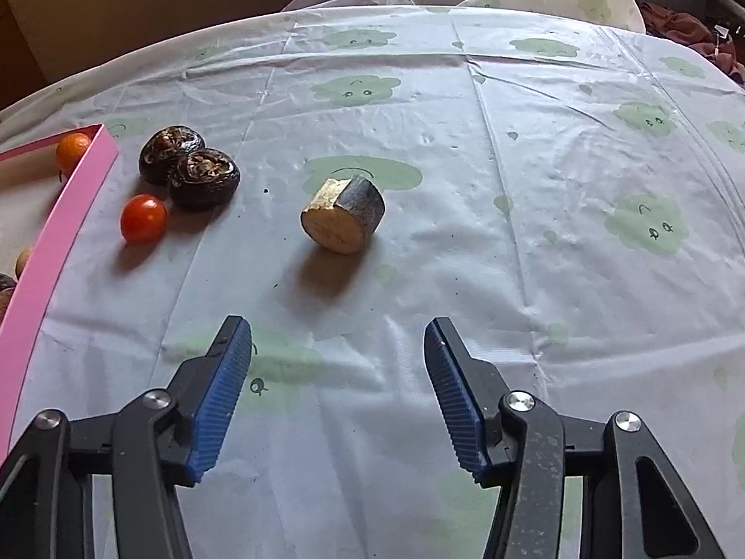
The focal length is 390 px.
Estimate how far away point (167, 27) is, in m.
1.16
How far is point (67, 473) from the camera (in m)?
0.05
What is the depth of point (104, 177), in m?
0.27
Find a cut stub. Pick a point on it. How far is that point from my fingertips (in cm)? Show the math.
Where the fingertips would meet: pixel (339, 329), depth: about 12.9 cm
Cut stub: pixel (340, 218), depth: about 17.2 cm
Forward = object depth - fingertip depth = 17.2 - 12.9 = 4.3 cm
Right of the fingertips: about 0.1 cm
Down from the fingertips: about -3.8 cm
Straight-line distance = sqrt(forward^2 + right^2 + down^2) = sqrt(4.3^2 + 0.1^2 + (-3.8)^2) = 5.7 cm
